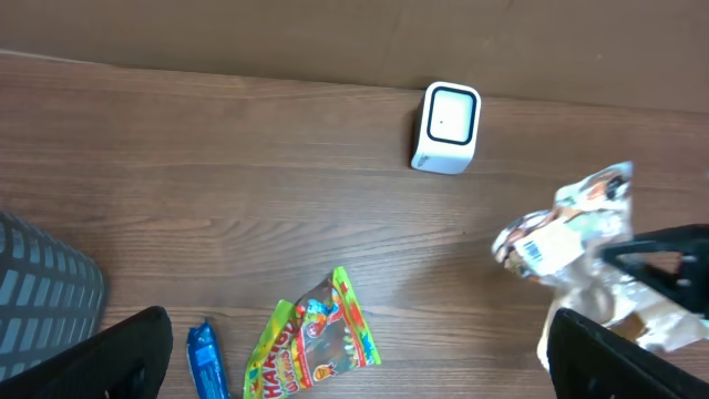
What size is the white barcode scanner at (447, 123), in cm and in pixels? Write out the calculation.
Actual size ~ 13.8 cm
Opposite edges: (440, 172), (453, 83)
Size in the image = sqrt((453 - 440)**2 + (172 - 83)**2) = 90 px
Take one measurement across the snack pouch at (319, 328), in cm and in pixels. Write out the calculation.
Actual size ~ 14.9 cm
Opposite edges: (252, 353), (361, 314)
Size in the image = sqrt((361 - 252)**2 + (353 - 314)**2) = 116 px
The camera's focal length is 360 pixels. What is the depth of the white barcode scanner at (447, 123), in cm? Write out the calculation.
Distance from the camera = focal length * actual size / size in the image = 360 * 13.8 / 90 = 55.2 cm
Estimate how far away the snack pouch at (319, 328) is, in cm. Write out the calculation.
Distance from the camera = focal length * actual size / size in the image = 360 * 14.9 / 116 = 46.2 cm
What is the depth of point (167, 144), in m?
0.55
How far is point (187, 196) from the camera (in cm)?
53.0
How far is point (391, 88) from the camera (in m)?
0.65
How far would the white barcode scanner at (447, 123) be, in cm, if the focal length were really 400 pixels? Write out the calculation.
Distance from the camera = focal length * actual size / size in the image = 400 * 13.8 / 90 = 61.3 cm
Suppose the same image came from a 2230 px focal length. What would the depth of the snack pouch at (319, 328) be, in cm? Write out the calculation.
Distance from the camera = focal length * actual size / size in the image = 2230 * 14.9 / 116 = 286.4 cm
